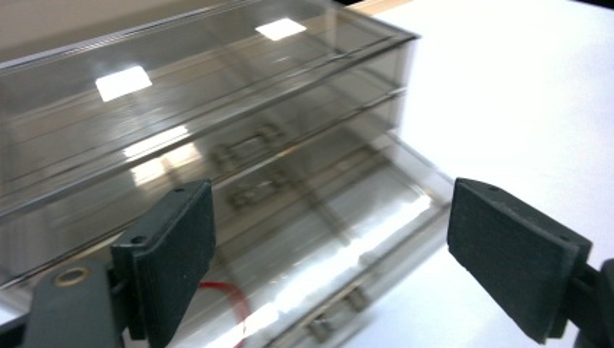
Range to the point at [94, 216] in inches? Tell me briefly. I'd estimate 5.1 inches.
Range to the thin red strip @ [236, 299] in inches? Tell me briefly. I'd estimate 7.4 inches.
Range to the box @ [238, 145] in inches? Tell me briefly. I'd estimate 5.8 inches.
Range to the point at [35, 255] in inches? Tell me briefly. I'd estimate 4.9 inches.
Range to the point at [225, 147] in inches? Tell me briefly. I'd estimate 5.7 inches.
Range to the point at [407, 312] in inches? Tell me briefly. I'd estimate 7.0 inches.
